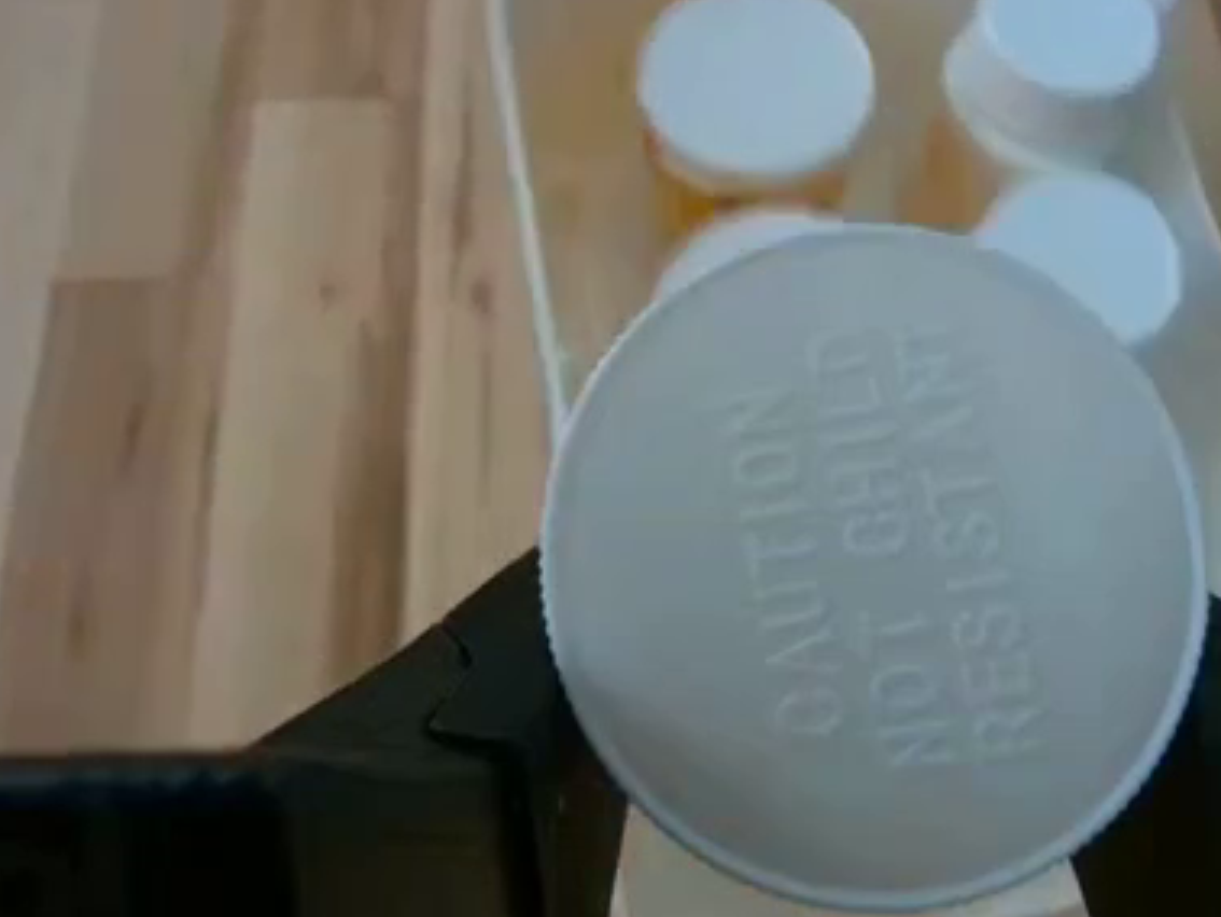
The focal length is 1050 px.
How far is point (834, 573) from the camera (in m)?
0.076
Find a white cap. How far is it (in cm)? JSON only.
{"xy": [873, 576], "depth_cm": 7.6}
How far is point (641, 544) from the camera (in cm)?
7.6
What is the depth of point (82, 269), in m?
0.259
